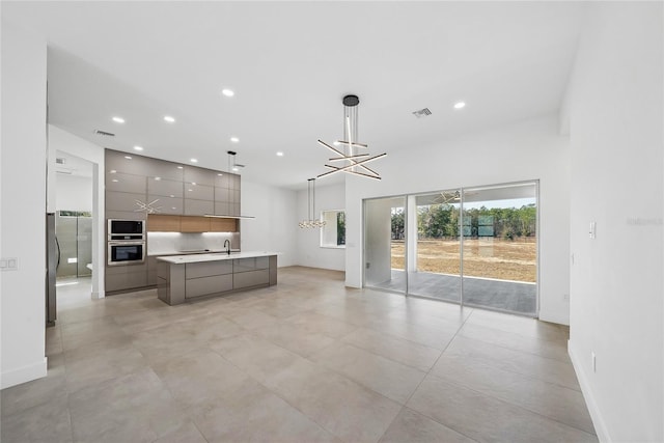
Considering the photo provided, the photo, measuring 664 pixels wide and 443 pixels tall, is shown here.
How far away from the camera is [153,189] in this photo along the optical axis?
654cm

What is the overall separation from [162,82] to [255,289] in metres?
4.63

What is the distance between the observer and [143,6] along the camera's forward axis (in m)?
2.17

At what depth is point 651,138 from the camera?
44.3 inches

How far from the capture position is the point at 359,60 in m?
2.83

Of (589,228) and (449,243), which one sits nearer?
(589,228)

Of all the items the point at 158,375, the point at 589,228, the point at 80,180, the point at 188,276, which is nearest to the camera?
the point at 589,228

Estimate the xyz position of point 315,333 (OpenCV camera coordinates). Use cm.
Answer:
(-22, 156, 360)

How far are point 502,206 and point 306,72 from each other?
4031mm

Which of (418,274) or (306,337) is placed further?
(418,274)

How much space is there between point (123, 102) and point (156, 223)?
12.9ft

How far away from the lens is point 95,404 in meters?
2.12

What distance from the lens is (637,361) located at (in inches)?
48.0

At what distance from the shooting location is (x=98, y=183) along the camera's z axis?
5.64m

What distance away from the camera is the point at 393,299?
17.9ft

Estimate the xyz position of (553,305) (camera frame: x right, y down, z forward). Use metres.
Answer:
(3.47, 1.31, 4.04)

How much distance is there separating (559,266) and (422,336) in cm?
251

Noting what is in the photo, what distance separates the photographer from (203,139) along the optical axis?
529 centimetres

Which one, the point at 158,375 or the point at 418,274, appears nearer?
the point at 158,375

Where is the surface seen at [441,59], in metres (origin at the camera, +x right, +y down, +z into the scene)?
(1.20, -1.77, 2.82)

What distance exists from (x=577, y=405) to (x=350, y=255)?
486 centimetres

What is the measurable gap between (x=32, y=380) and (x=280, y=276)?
603cm

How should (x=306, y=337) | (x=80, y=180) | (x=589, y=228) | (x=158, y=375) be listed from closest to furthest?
(x=589, y=228)
(x=158, y=375)
(x=306, y=337)
(x=80, y=180)
